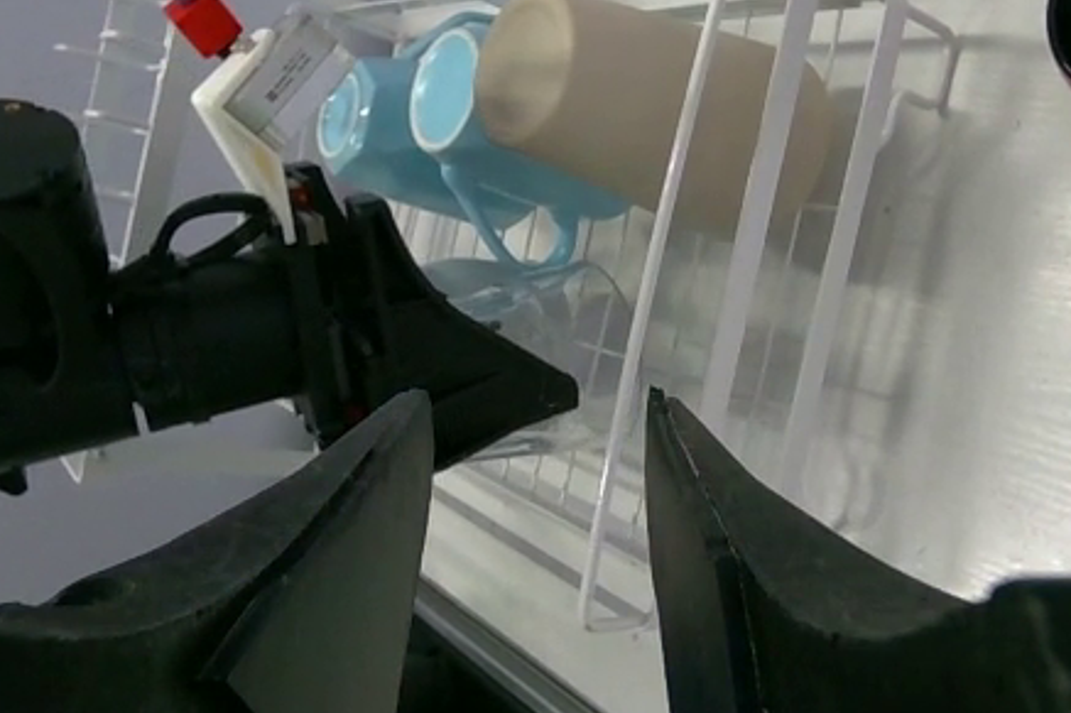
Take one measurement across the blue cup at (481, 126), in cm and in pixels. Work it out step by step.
Real span ≈ 12.4 cm
Edges: (425, 52), (574, 249)
Apparent span = sqrt((574 - 425)^2 + (249 - 52)^2) = 247 px
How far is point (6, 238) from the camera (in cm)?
27.2
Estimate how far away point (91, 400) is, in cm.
30.9
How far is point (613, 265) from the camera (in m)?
0.555
